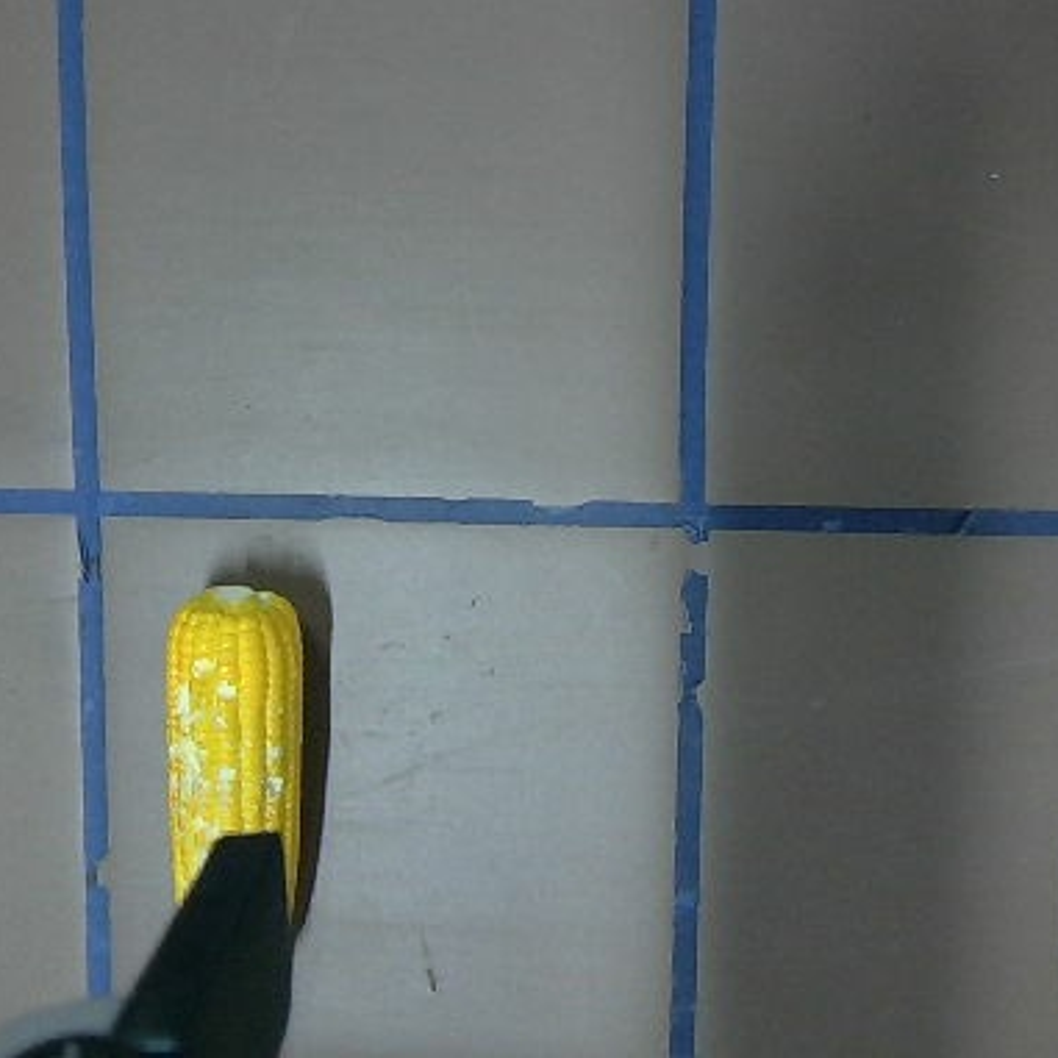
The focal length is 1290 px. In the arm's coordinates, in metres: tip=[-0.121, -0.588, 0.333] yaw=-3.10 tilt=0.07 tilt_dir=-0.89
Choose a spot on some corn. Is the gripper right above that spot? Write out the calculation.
Corn: at (237, 640)
Where the gripper would land: (645, 494)
Offset right in the image: about -0.149 m
Offset up in the image: about -0.044 m
Image right, in the arm's axes = (cos(yaw), sin(yaw)) = (cos(-3.10), sin(-3.10)) = (-0.999, -0.042)
Image up, in the arm's axes = (-sin(yaw), cos(yaw)) = (0.042, -0.999)
Move = offset right * image right + offset up * image up = -0.149 * (-0.999, -0.042) + (-0.044) * (0.042, -0.999) = (0.147, 0.050) m
Goal = tip + move = (-0.121, -0.588) + (0.147, 0.050) = (0.026, -0.538) m
Length of the move = sqrt(0.147^2 + 0.050^2) = 0.155 m
Lined up (within 0.02 m)? 0.155 >= 0.02, so no
